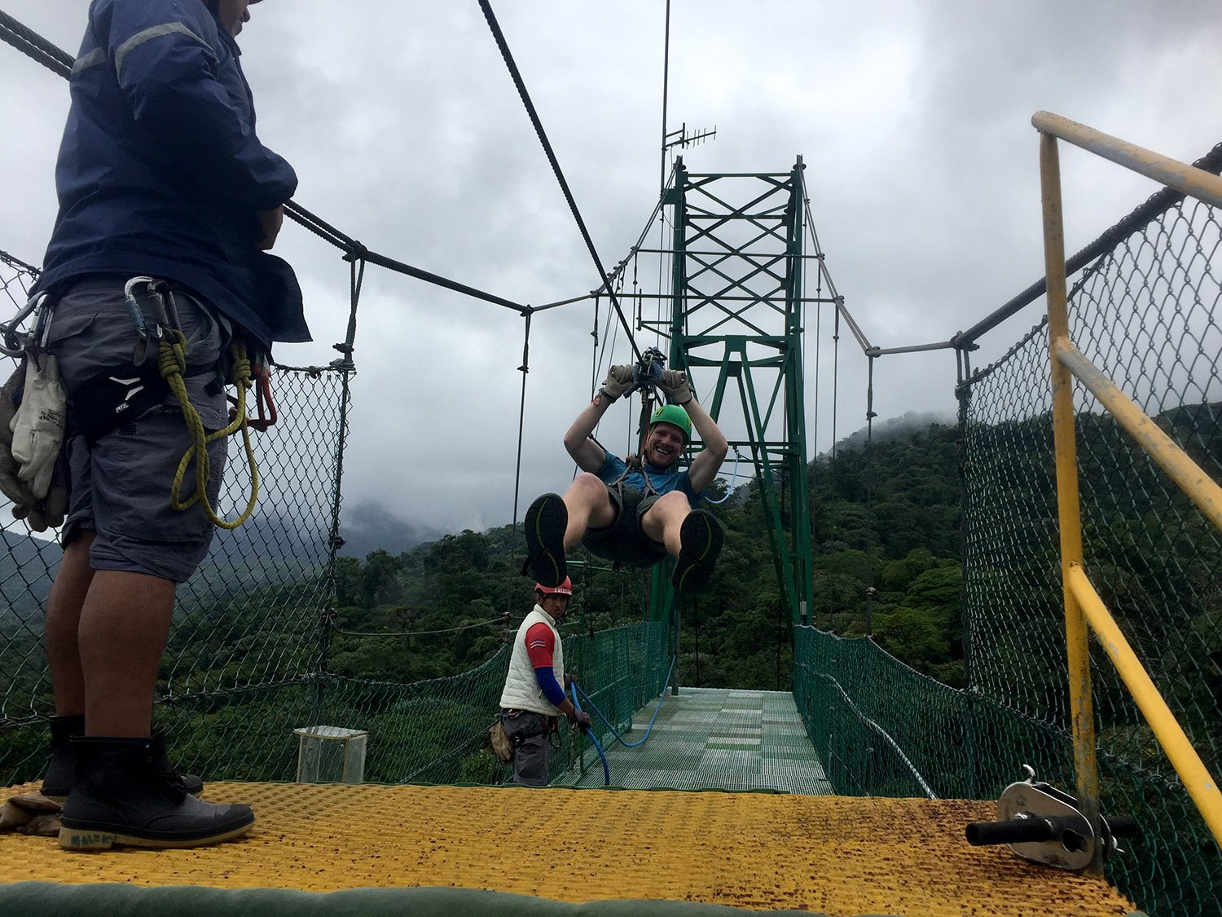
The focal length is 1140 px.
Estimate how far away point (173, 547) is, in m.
1.985
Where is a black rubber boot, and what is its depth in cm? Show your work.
Pixel: (138, 802)
Opposite edges: (72, 785), (243, 831)
Size in pixels = sqrt((243 - 72)^2 + (831 - 785)^2) = 177 px
Actual size ≈ 29.4 cm
Depth = focal length * actual size / size in pixels = 1140 * 29.4 / 177 = 189.4 cm
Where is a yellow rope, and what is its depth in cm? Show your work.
Pixel: (197, 428)
Opposite edges: (182, 332), (224, 526)
Size in pixels = sqrt((224 - 182)^2 + (526 - 332)^2) = 198 px
Actual size ≈ 34.4 cm
Depth = focal length * actual size / size in pixels = 1140 * 34.4 / 198 = 198.1 cm
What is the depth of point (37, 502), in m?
2.046
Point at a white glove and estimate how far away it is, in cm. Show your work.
Pixel: (39, 423)
Opposite edges: (34, 498), (46, 354)
Size in pixels = sqrt((46 - 34)^2 + (498 - 354)^2) = 144 px
Actual size ≈ 24.9 cm
Depth = focal length * actual size / size in pixels = 1140 * 24.9 / 144 = 197.1 cm
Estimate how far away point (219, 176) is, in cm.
206.2
